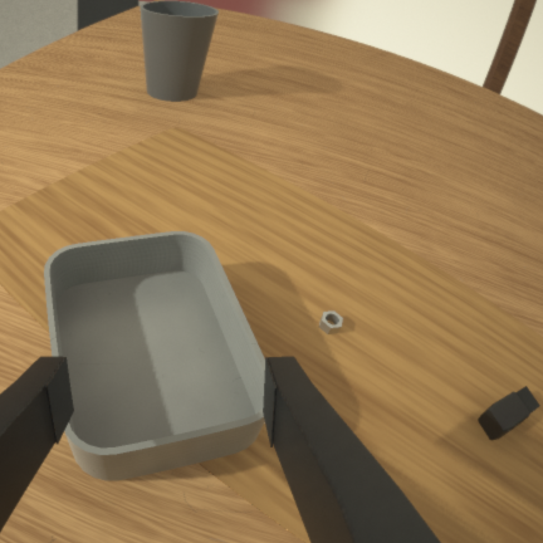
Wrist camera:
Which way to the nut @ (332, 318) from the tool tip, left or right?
right
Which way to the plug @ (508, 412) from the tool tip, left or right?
right
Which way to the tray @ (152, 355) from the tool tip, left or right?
left
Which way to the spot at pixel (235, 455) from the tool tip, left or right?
right
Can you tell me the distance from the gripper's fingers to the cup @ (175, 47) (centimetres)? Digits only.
38.7
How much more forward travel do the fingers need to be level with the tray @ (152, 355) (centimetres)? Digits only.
8.4
